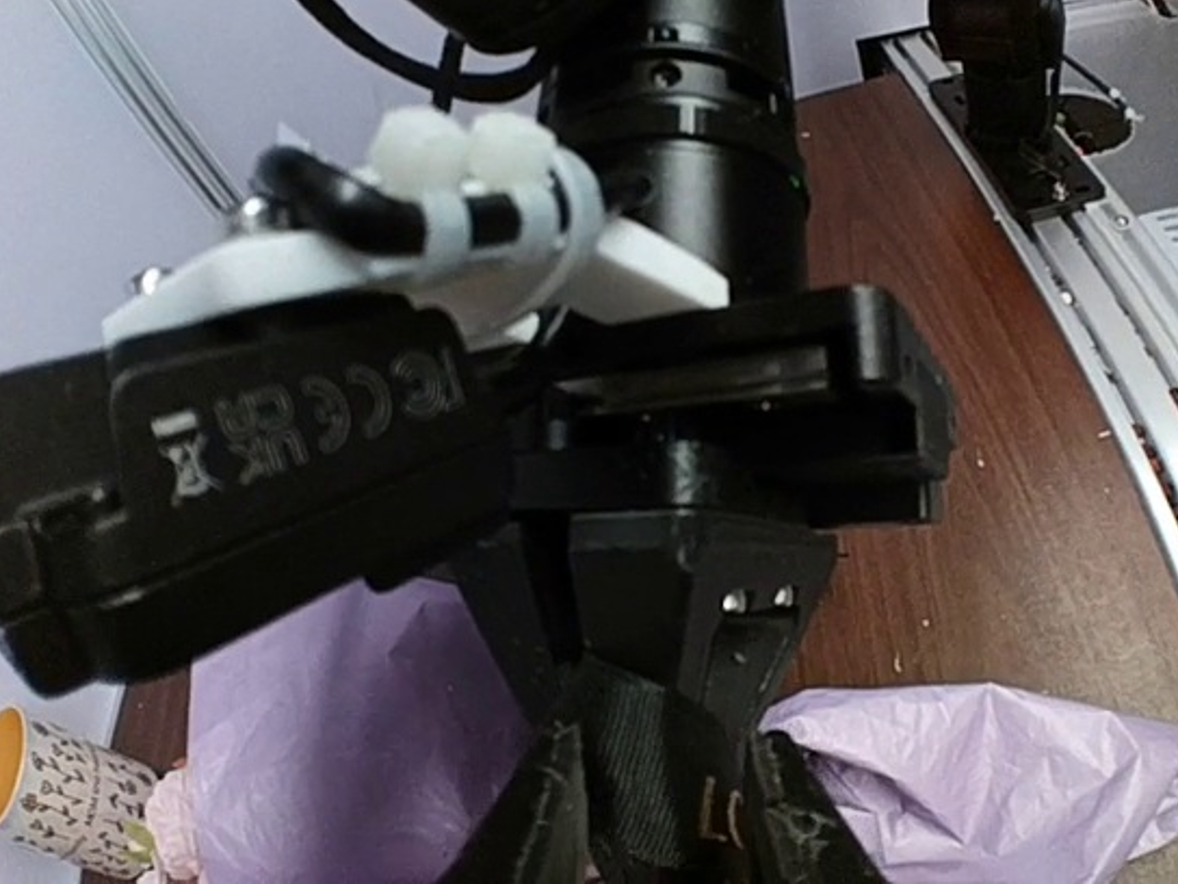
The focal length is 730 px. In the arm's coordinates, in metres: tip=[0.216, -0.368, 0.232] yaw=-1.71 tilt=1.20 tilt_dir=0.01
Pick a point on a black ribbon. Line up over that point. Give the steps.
Black ribbon: at (642, 765)
Spot straight below the gripper: (667, 767)
Gap right in the picture: about -0.004 m
Gap up in the picture: about 0.000 m
Picture right, in the arm's axes = (cos(yaw), sin(yaw)) = (cos(-1.71), sin(-1.71)) = (-0.139, -0.990)
Picture up, in the arm's axes = (-sin(yaw), cos(yaw)) = (0.990, -0.139)
Move = gap right * picture right + gap up * picture up = -0.004 * (-0.139, -0.990) + 0.000 * (0.990, -0.139) = (0.001, 0.004) m
New position = tip + move = (0.216, -0.368) + (0.001, 0.004) = (0.217, -0.364) m
Distance to move = sqrt(0.001^2 + 0.004^2) = 0.004 m
Lined up already (within 0.02 m)? 0.004 < 0.02, so yes
